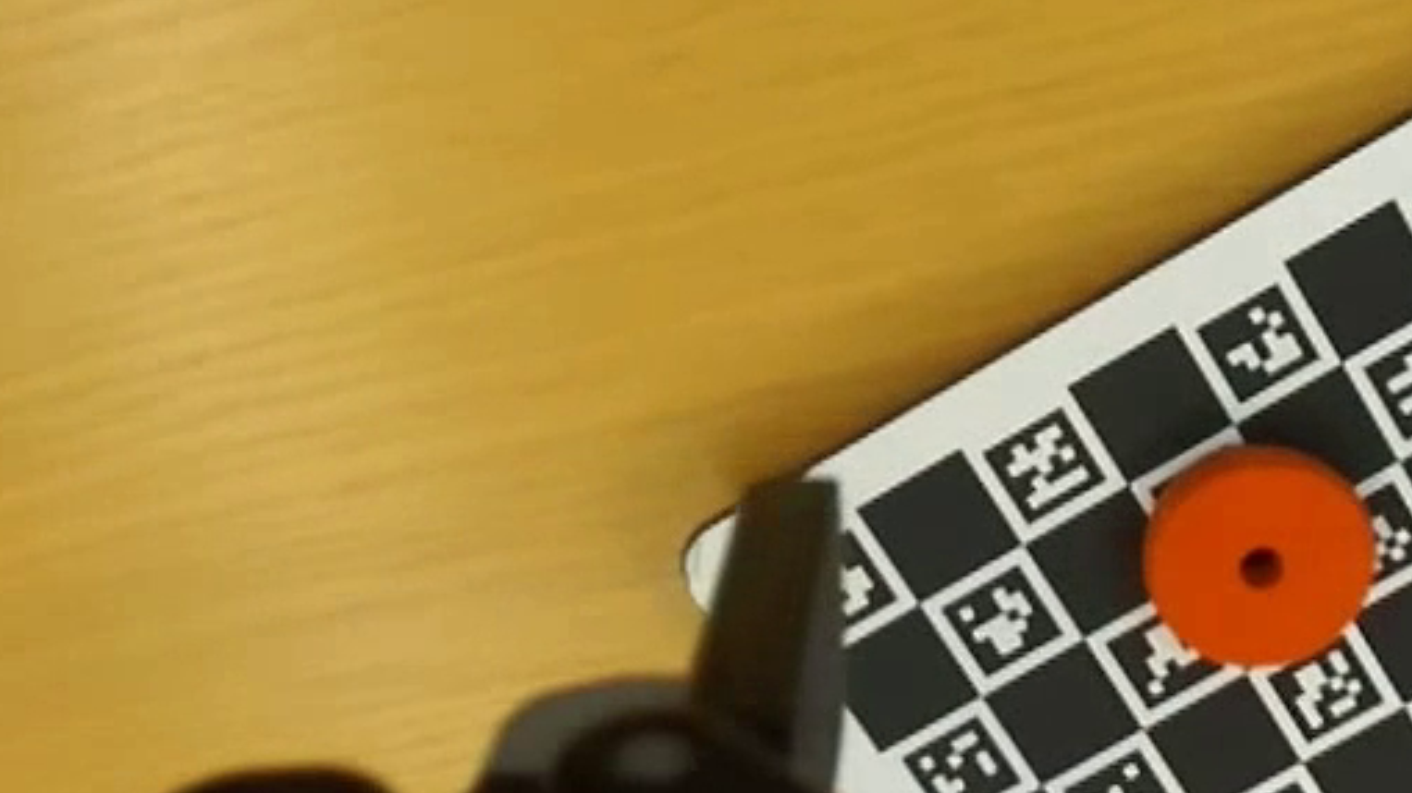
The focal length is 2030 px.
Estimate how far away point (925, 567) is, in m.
0.335
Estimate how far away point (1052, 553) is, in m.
0.335
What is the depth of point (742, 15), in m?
0.325
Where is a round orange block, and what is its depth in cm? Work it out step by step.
Location: (1255, 561)
Edge pixels: (1144, 557), (1374, 557)
Size in pixels = 1374 - 1144 = 230 px
Real size ≈ 3.7 cm
Depth = focal length * real size / size in pixels = 2030 * 3.7 / 230 = 32.7 cm
